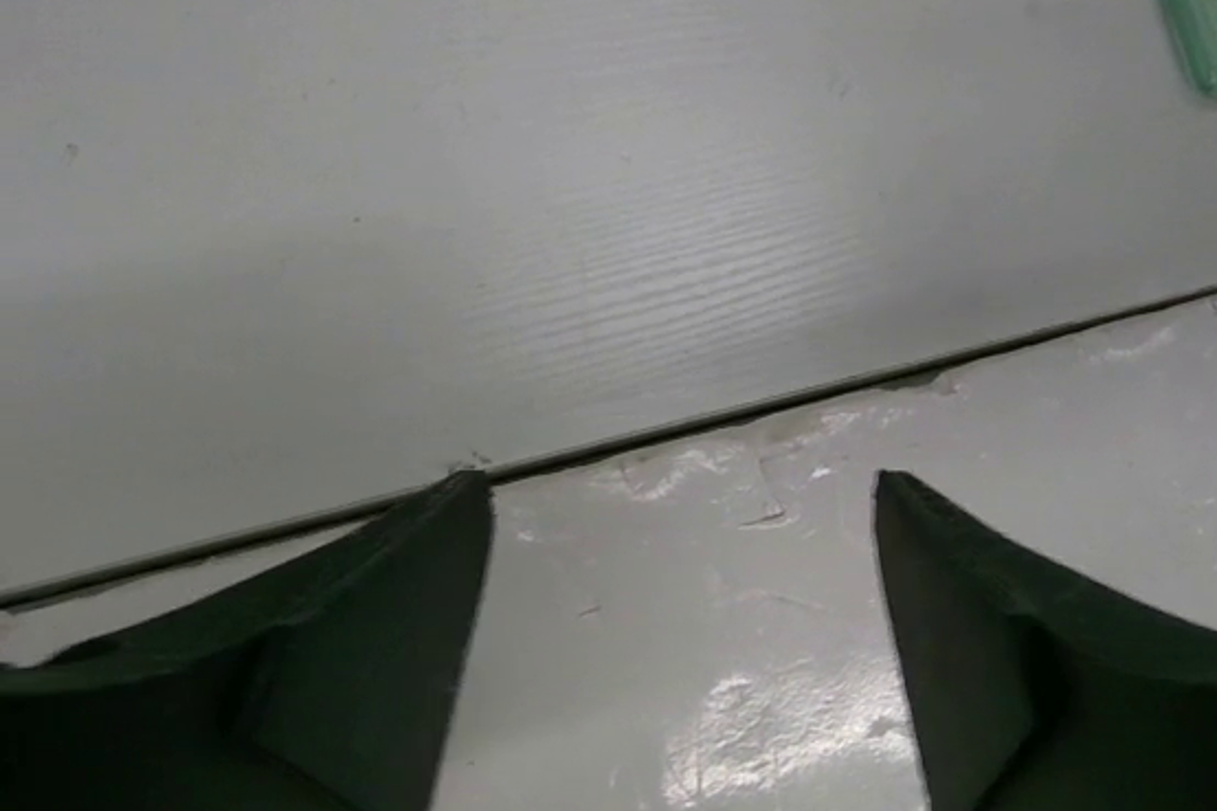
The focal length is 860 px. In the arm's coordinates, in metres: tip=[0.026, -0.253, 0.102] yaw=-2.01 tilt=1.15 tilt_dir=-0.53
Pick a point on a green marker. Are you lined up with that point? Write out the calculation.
Green marker: at (1202, 1)
Going straight down, the gripper lands at: (620, 536)
Gap right in the picture: about 0.206 m
Gap up in the picture: about 0.195 m
Picture right, in the arm's axes = (cos(yaw), sin(yaw)) = (cos(-2.01), sin(-2.01)) = (-0.425, -0.905)
Picture up, in the arm's axes = (-sin(yaw), cos(yaw)) = (0.905, -0.425)
Move = gap right * picture right + gap up * picture up = 0.206 * (-0.425, -0.905) + 0.195 * (0.905, -0.425) = (0.089, -0.269) m
Goal = tip + move = (0.026, -0.253) + (0.089, -0.269) = (0.115, -0.522) m
Distance to move = sqrt(0.089^2 + (-0.269)^2) = 0.283 m
Lined up (within 0.02 m)? 0.283 >= 0.02, so no
